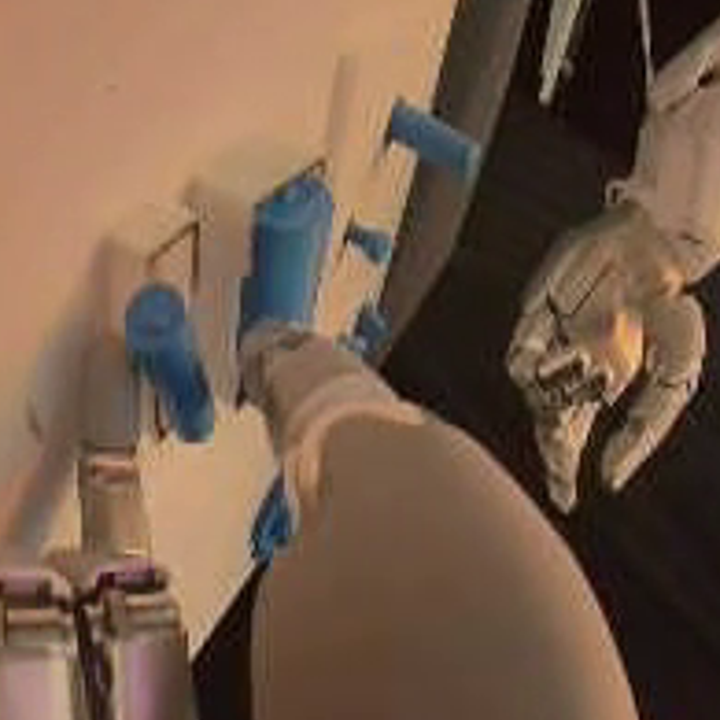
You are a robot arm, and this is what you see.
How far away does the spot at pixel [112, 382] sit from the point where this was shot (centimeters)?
About 11.5 centimeters from the camera.
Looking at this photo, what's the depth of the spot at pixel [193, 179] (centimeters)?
Somewhere near 13.0 centimeters.
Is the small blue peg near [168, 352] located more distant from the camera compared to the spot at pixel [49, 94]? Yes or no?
Yes
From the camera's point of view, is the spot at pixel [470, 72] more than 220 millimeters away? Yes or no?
Yes
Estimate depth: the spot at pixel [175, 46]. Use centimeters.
The spot at pixel [175, 46] sits about 10.6 centimeters away.
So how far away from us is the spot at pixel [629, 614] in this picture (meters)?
About 0.966 meters from the camera.
